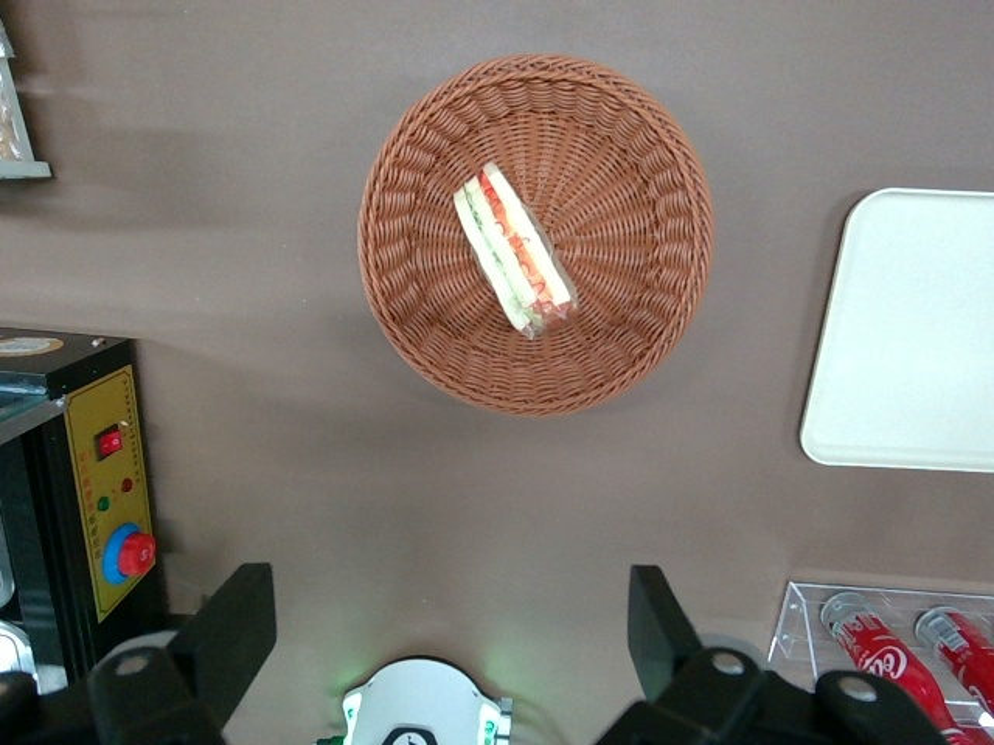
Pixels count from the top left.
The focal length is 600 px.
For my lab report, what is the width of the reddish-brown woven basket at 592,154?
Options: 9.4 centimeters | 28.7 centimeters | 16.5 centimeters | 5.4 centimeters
28.7 centimeters
